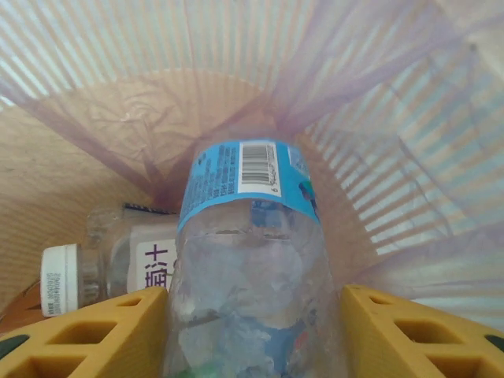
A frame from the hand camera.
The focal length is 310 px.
Is the bin at pixel 95,142 right of the gripper or left of it? Left
How much do I need to move up or down, in my own frame, to center the gripper on the bin at pixel 95,142 in mm? Up by 15 mm
Is the bin at pixel 95,142 beyond where the jaws end up after a 200 mm advance along their pointing direction? Write 1 for yes and 0 for no. 0
